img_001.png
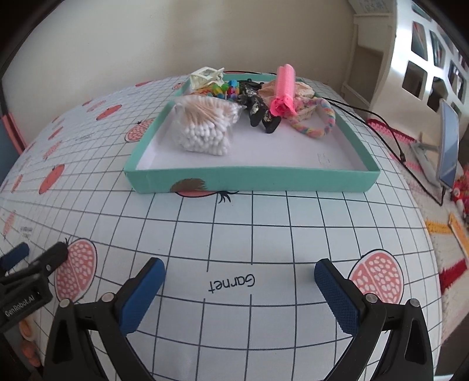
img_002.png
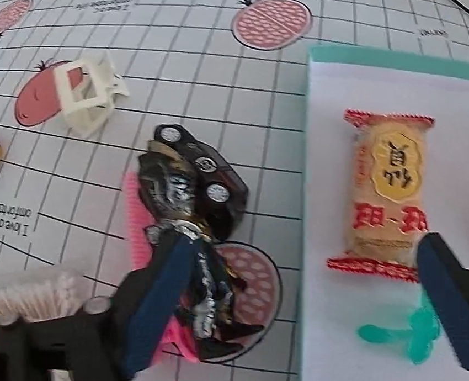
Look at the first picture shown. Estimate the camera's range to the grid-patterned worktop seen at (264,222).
The image puts the grid-patterned worktop seen at (264,222) at a depth of 5.3 in.
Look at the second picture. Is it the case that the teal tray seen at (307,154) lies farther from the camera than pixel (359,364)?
yes
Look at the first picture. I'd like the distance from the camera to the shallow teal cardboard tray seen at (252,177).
From the lens, the shallow teal cardboard tray seen at (252,177) is about 5.4 in away.
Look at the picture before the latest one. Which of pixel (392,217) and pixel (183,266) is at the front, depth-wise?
Pixel (392,217) and pixel (183,266) differ in depth, and the closer of them is pixel (183,266).
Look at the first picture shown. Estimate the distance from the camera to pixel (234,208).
The range from the camera to pixel (234,208) is 5.6 in.
